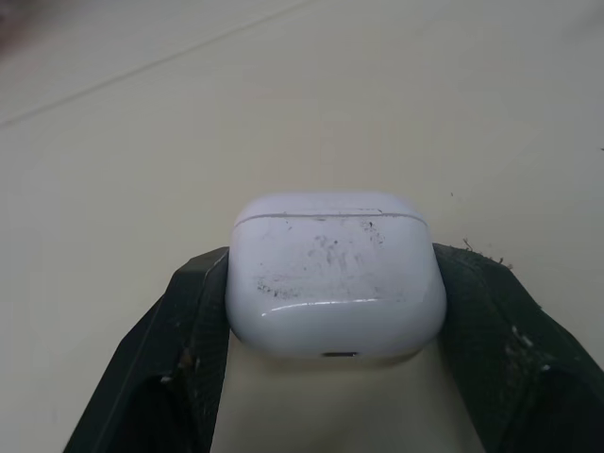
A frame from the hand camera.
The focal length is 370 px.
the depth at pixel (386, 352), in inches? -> The distance from the camera to pixel (386, 352) is 3.1 inches.
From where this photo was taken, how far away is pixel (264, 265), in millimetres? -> Relative to the camera, pixel (264, 265) sits at a depth of 82 millimetres.
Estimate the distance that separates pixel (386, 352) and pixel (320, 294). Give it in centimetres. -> The straight-line distance between pixel (386, 352) and pixel (320, 294) is 1.9 centimetres.
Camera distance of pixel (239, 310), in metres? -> Relative to the camera, pixel (239, 310) sits at a depth of 0.079 metres.
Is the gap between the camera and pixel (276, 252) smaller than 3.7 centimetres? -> no
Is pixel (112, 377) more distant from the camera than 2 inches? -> yes
